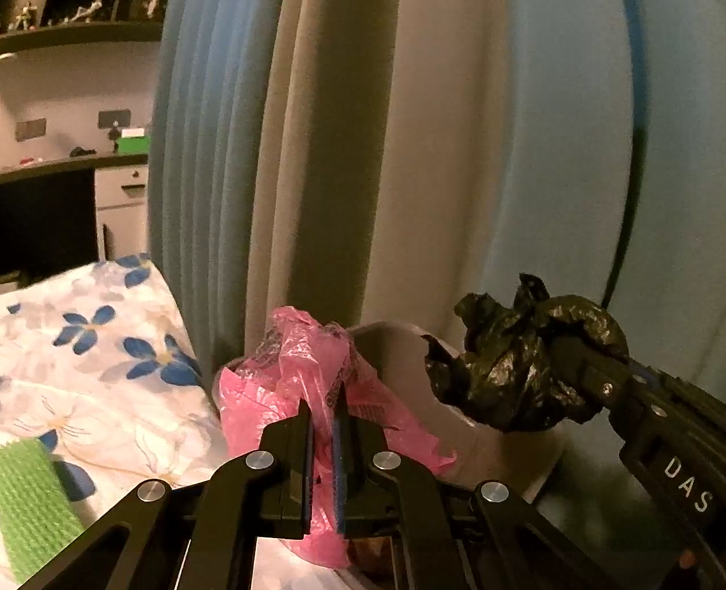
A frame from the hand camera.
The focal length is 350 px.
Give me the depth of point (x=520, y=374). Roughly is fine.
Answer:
12 centimeters.
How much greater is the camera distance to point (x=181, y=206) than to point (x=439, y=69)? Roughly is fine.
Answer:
44 centimeters.
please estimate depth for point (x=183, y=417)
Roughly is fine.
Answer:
24 centimeters.
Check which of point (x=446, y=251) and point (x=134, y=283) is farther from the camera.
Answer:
Point (x=134, y=283).
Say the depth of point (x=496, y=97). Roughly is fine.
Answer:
28 centimeters.
